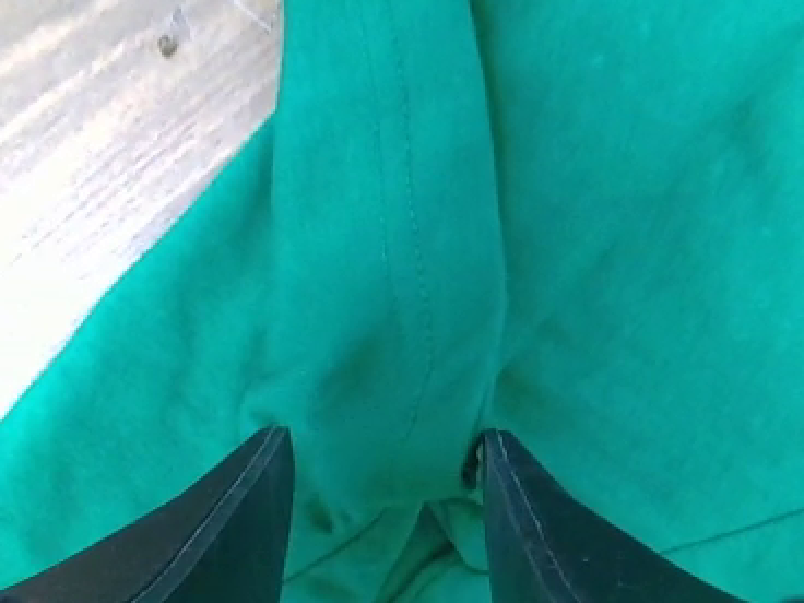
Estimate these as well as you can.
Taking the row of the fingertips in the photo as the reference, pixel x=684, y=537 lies below it.
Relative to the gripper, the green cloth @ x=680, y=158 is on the right.
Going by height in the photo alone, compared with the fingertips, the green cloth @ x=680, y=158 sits higher.
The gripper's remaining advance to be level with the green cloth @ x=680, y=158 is 2.6 in.
